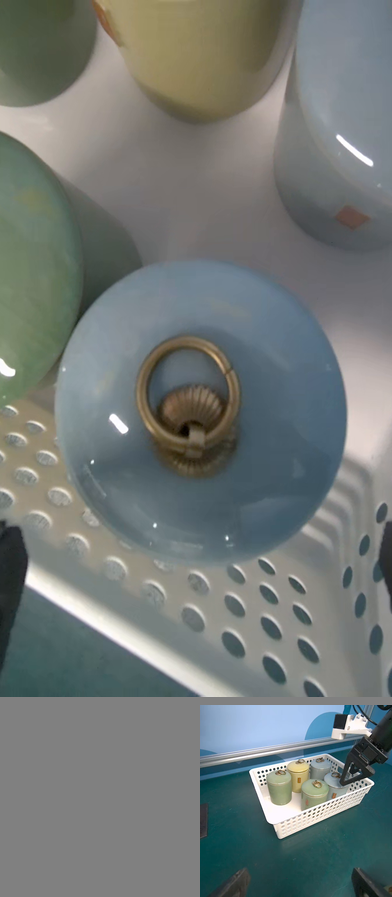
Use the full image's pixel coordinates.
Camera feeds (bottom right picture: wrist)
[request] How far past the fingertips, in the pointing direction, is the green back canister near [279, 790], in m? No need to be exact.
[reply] 0.26 metres.
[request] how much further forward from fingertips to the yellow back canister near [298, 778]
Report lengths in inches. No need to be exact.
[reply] 13 inches.
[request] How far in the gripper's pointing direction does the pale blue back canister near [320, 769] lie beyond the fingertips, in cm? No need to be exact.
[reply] 33 centimetres.
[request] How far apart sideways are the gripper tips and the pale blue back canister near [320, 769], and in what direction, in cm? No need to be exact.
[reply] 7 centimetres right.
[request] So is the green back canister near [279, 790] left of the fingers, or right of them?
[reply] Left.
